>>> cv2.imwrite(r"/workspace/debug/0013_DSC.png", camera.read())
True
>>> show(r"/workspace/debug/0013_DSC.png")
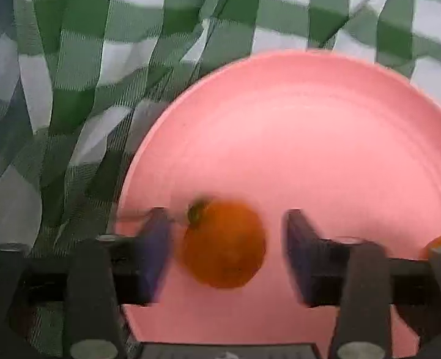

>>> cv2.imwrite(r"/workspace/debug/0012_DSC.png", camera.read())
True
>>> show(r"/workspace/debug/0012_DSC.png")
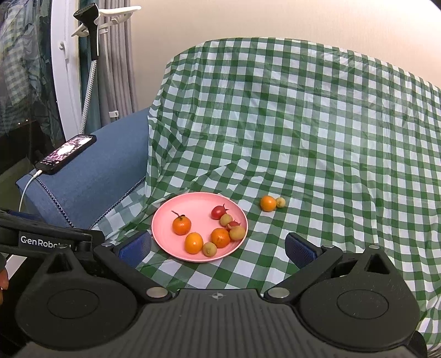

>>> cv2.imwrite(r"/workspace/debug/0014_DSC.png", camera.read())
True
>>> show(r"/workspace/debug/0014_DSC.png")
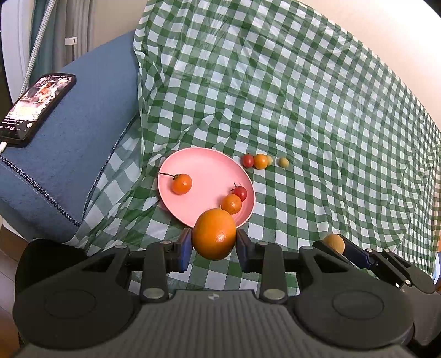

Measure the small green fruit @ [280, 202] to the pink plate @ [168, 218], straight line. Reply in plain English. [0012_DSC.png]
Just about 27.0 cm.
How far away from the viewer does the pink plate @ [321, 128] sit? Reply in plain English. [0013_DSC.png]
I'd say 23.6 cm.
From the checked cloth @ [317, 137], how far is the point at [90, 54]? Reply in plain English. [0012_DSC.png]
Roughly 99.0 cm in a straight line.
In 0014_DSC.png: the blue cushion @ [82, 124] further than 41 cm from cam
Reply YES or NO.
NO
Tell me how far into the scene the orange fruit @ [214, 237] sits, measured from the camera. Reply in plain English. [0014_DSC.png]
It's 13.1 cm away.
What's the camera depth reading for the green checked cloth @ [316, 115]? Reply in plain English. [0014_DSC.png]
Estimated at 62.7 cm.
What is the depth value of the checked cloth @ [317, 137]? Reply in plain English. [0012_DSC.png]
I'd say 60.3 cm.
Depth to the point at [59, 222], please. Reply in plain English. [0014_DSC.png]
Roughly 19.9 cm from the viewpoint.
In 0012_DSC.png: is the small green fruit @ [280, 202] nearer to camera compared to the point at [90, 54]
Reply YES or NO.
YES
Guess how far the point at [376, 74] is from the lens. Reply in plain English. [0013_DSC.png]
The point at [376, 74] sits about 23.4 cm away.
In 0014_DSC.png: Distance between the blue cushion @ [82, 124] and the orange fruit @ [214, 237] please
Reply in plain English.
Somewhere around 25.5 cm.
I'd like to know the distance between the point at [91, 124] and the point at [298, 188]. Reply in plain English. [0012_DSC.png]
Around 91.9 cm, point to point.
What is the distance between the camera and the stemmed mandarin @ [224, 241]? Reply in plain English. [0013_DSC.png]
It's 18.7 cm away.
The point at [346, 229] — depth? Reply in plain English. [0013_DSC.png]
The depth is 22.5 cm.
